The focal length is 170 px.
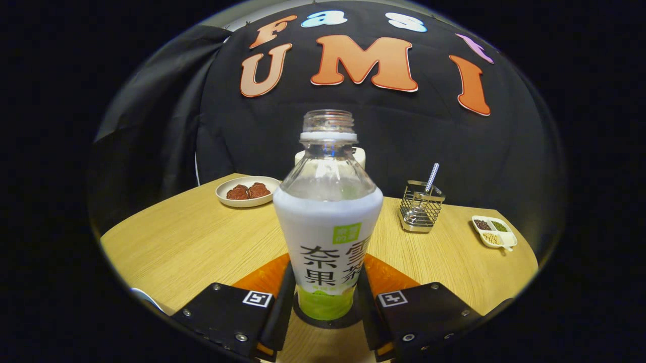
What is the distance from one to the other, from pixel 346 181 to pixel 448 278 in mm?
227

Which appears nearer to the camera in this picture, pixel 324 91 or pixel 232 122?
pixel 324 91

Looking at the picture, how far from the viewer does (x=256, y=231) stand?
27.3 cm

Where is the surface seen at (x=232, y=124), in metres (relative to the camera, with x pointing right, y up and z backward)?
(-0.444, 0.339, -0.629)

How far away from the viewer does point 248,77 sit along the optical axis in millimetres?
514

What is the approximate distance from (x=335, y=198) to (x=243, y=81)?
0.823 meters

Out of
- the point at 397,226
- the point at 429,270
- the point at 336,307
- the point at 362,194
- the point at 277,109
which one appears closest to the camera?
the point at 362,194

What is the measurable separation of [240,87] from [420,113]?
29.23 inches

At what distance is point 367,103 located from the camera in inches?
16.48

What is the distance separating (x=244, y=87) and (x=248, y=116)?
0.585ft

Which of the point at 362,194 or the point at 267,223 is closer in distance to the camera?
the point at 362,194

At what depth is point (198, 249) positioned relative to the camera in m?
0.212

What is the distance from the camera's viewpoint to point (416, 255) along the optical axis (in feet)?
0.672

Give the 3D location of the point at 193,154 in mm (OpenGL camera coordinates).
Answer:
(-767, 223, -698)

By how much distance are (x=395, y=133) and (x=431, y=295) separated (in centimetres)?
46.7

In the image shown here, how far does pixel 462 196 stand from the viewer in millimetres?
417

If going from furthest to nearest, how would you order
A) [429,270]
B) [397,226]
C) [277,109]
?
[277,109] > [397,226] > [429,270]

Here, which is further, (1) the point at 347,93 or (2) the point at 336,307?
(1) the point at 347,93

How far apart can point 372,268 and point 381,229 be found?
0.182 metres

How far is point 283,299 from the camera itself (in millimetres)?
71

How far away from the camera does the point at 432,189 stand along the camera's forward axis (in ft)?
0.961

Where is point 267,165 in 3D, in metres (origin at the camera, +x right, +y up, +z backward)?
(-0.247, 0.105, -0.642)

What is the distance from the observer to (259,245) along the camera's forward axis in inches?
9.34
